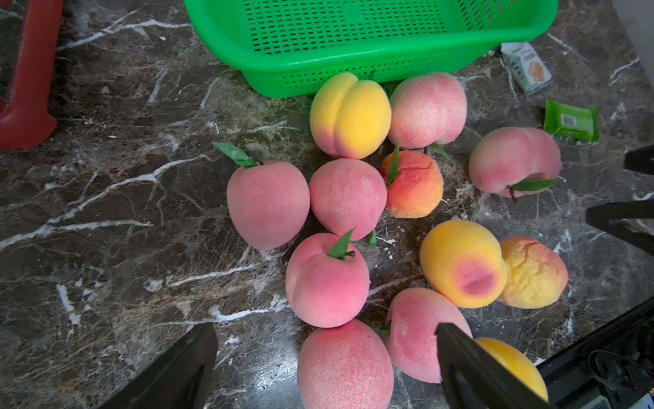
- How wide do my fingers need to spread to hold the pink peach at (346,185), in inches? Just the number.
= 2.9
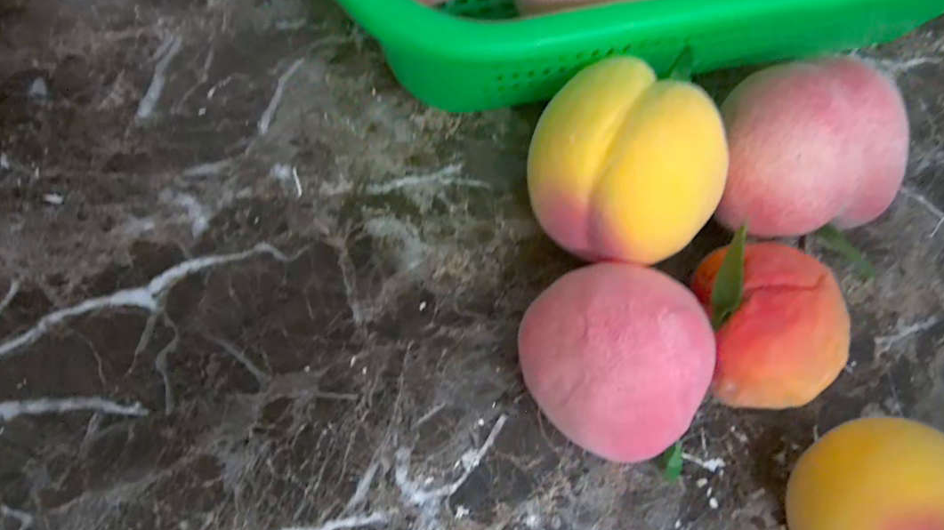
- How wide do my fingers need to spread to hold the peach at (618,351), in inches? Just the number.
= 2.9
